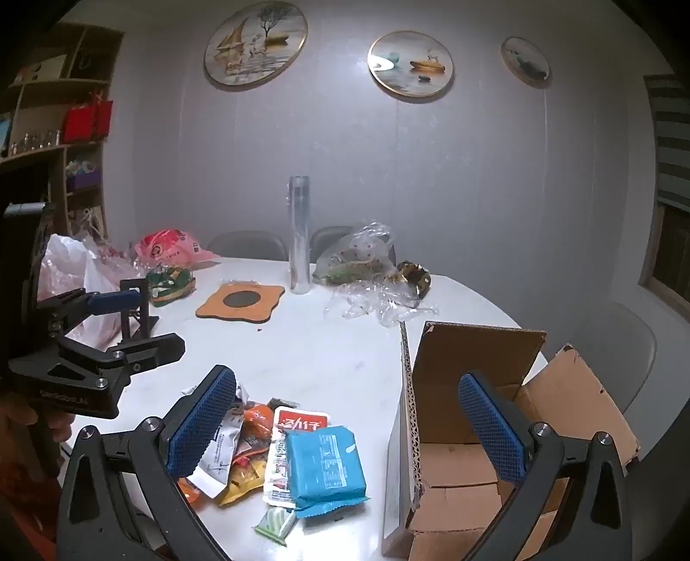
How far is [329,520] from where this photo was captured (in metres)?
0.20

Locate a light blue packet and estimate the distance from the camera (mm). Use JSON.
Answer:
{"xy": [324, 465], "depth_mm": 205}

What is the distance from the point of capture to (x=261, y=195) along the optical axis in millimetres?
1189

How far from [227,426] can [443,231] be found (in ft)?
3.91

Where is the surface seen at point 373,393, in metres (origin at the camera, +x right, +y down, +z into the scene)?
(0.045, 0.149, 0.376)

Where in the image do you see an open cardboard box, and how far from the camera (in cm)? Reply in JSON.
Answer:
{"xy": [474, 334], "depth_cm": 20.8}

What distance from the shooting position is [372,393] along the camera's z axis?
1.232 ft

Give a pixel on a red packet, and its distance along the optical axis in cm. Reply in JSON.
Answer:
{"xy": [301, 421], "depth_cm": 28.6}

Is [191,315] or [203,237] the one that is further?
[203,237]

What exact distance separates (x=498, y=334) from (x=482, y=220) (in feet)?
3.68

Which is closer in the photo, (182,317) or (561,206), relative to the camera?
(182,317)

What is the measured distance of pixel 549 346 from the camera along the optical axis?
4.439ft

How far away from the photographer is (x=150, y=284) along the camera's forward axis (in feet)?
1.79

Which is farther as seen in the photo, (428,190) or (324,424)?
(428,190)

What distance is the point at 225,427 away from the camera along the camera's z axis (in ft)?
0.74

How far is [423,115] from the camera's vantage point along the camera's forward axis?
3.141 feet

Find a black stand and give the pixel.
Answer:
[136, 311]

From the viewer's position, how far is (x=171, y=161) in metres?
1.13

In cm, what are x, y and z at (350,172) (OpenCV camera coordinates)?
(3.4, -54.8, 111.1)

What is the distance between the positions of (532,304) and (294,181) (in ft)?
4.66

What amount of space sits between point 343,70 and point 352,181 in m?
0.56

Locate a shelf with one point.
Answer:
[51,108]
